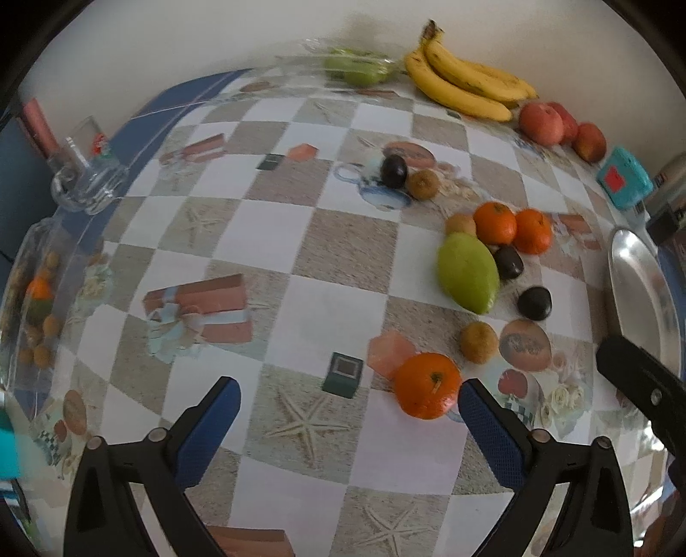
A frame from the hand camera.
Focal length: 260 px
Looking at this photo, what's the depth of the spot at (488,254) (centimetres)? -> Somewhere near 14.6 cm.
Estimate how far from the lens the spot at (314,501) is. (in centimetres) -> Roughly 12.3 cm.
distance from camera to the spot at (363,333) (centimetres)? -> The depth is 16.2 cm.
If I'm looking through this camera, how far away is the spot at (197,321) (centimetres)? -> I'd estimate 16.2 cm.
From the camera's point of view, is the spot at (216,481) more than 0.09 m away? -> Yes
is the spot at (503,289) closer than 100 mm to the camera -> No
